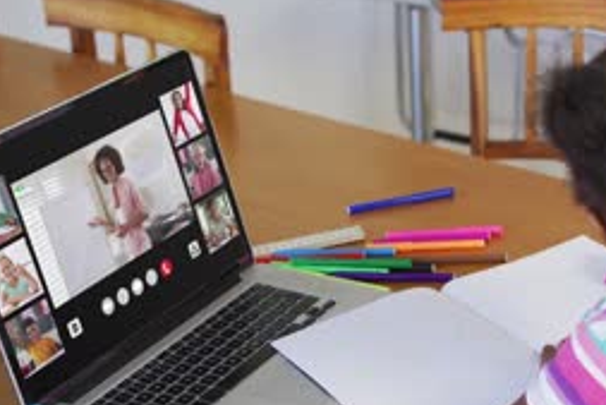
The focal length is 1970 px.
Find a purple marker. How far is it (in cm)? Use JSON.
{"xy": [398, 276], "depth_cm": 214.0}
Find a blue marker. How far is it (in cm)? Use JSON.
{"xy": [401, 200], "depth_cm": 232.4}
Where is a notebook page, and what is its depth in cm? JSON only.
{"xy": [417, 379], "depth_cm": 193.0}
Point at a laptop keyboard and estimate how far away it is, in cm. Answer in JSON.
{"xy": [211, 358], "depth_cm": 196.9}
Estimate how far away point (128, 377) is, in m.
1.936
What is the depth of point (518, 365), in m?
1.951
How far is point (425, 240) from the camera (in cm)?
221.0
